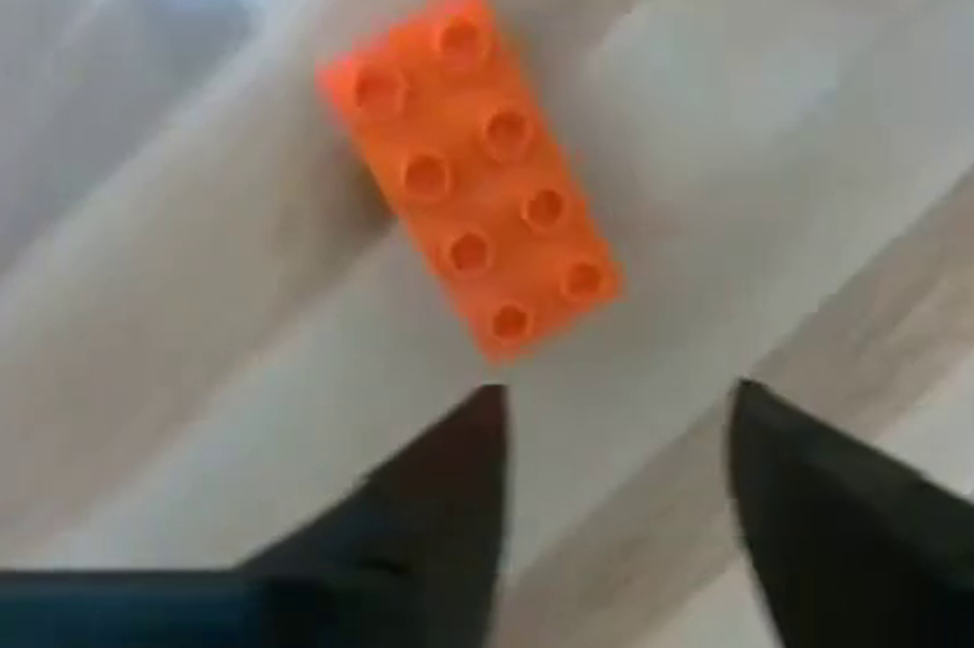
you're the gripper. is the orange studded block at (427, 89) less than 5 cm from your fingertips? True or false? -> False
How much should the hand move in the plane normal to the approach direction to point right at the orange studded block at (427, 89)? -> 3.1 cm to the left / 4.4 cm up
